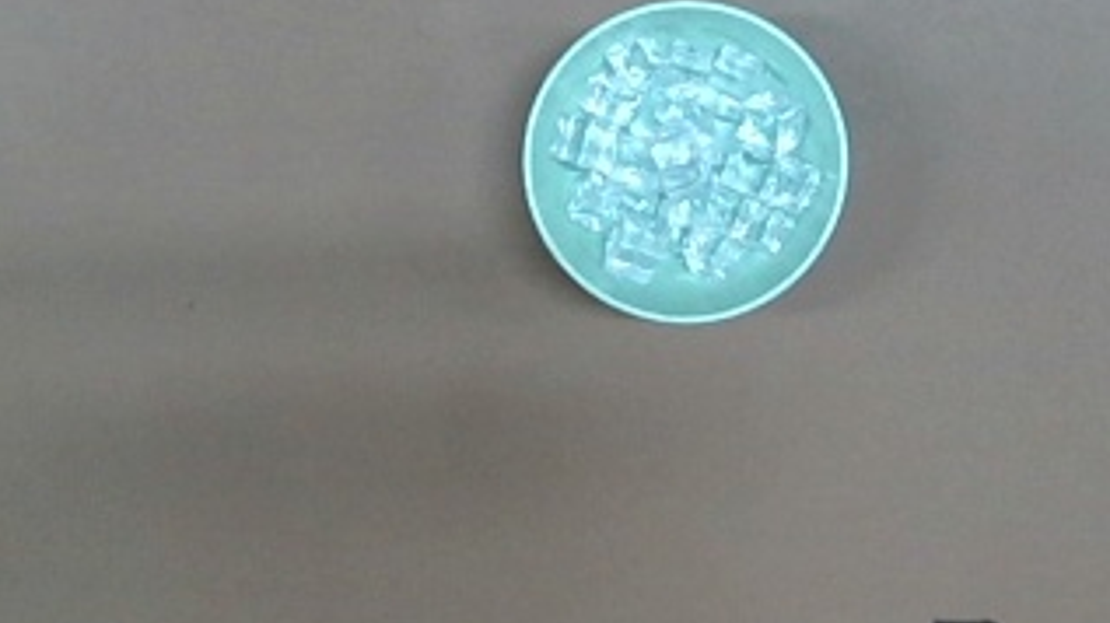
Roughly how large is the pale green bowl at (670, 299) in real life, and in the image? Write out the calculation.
Physical size ≈ 13.7 cm
Edge pixels: (684, 1), (684, 323)
Apparent size = 323 - 1 = 322 px
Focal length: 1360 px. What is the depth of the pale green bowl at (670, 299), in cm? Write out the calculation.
Depth = focal length × physical size / apparent size = 1360 × 13.7 / 322 = 57.9 cm
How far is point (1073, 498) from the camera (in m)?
0.620
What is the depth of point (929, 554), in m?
0.626
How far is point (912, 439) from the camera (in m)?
0.621
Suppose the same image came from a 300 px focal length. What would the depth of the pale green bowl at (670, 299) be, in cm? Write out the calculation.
Depth = focal length × physical size / apparent size = 300 × 13.7 / 322 = 12.8 cm
